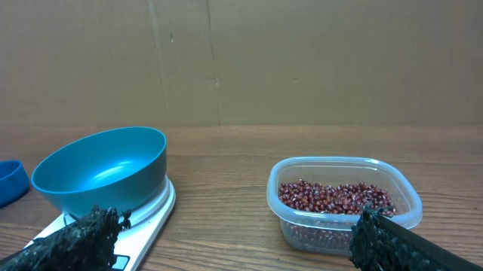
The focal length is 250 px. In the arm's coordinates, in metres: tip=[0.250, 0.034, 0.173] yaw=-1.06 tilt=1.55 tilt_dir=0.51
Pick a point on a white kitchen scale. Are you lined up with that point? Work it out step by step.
White kitchen scale: at (149, 215)
Spot straight below the gripper: below the picture
Offset right in the picture ~ -0.132 m
Offset up in the picture ~ 0.176 m
Picture right, in the arm's axes = (cos(yaw), sin(yaw)) = (cos(-1.06), sin(-1.06)) = (0.489, -0.872)
Picture up, in the arm's axes = (-sin(yaw), cos(yaw)) = (0.872, 0.489)
Move = offset right * picture right + offset up * picture up = -0.132 * (0.489, -0.872) + 0.176 * (0.872, 0.489) = (0.089, 0.201) m
Target = tip + move = (0.250, 0.034) + (0.089, 0.201) = (0.339, 0.235) m
Distance to move = sqrt(0.089**2 + 0.201**2) = 0.220 m
Lined up (within 0.02 m)? 0.220 >= 0.02, so no
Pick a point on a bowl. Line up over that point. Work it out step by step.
Bowl: at (104, 172)
Spot straight below the gripper: below the picture
Offset right in the picture ~ -0.230 m
Offset up in the picture ~ 0.257 m
Picture right, in the arm's axes = (cos(yaw), sin(yaw)) = (cos(-1.06), sin(-1.06)) = (0.489, -0.872)
Picture up, in the arm's axes = (-sin(yaw), cos(yaw)) = (0.872, 0.489)
Move = offset right * picture right + offset up * picture up = -0.230 * (0.489, -0.872) + 0.257 * (0.872, 0.489) = (0.112, 0.326) m
Target = tip + move = (0.250, 0.034) + (0.112, 0.326) = (0.362, 0.360) m
Distance to move = sqrt(0.112**2 + 0.326**2) = 0.345 m
Lined up before the move (within 0.02 m)? 0.345 >= 0.02, so no
